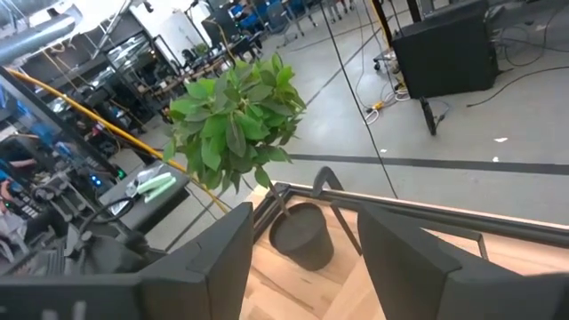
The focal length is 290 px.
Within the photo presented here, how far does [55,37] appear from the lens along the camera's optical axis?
450.6cm

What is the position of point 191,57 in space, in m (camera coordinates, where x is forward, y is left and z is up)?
(4.832, 1.512, 1.754)

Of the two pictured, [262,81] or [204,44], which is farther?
[204,44]

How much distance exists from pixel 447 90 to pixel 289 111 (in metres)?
2.343

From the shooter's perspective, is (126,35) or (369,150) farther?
(126,35)

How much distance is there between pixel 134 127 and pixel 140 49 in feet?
4.326

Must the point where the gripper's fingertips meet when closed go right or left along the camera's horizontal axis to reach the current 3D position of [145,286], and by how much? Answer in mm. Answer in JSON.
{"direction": "left", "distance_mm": 27}

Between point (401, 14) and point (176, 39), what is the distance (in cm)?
356.2

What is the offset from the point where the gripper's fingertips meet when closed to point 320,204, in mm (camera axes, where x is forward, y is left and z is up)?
(631, -90, -91)

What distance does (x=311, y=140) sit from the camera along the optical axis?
9.575 feet

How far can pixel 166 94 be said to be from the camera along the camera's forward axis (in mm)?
5013

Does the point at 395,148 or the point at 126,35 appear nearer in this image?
the point at 395,148

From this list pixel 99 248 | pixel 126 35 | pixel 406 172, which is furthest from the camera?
pixel 126 35

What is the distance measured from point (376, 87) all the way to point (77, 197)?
305.4cm

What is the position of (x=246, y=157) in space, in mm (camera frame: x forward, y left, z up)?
(378, 45, 5)

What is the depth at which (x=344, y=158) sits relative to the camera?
2379 mm

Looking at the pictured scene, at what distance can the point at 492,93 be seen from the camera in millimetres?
2065

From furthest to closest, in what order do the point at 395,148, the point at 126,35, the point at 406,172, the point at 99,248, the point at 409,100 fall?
1. the point at 126,35
2. the point at 409,100
3. the point at 395,148
4. the point at 406,172
5. the point at 99,248

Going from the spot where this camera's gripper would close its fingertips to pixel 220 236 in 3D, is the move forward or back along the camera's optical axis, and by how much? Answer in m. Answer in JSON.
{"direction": "back", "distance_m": 0.034}

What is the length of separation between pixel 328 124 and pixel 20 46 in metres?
4.895

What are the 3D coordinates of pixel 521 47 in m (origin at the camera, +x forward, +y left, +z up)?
(2.301, -1.939, 0.920)

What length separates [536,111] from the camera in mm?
1741

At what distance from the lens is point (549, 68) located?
1.964 metres

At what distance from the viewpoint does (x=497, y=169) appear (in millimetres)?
1567

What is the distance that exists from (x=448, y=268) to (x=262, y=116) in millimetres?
320

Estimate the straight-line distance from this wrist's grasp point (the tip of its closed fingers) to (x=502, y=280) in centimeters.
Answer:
6.7

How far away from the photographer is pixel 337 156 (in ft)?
8.055
